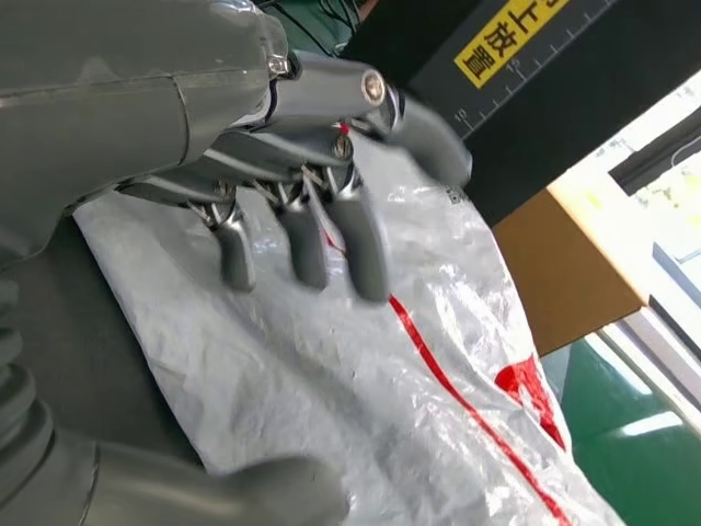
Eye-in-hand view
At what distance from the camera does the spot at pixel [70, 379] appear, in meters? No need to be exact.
0.17

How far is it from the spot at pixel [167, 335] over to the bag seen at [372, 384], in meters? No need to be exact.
0.09

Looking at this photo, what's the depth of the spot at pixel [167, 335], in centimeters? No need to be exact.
19

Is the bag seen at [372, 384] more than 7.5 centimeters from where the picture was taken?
yes

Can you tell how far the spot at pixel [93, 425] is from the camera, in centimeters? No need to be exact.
16

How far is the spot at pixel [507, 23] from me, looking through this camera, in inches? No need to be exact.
10

